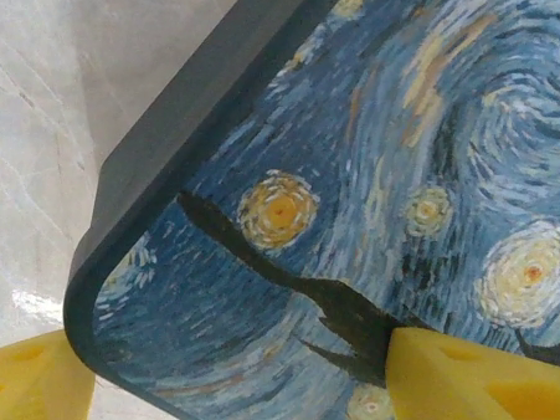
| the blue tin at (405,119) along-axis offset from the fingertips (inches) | 0.2 |
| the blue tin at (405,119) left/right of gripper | right |
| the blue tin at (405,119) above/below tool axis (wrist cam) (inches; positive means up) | 1.8 |
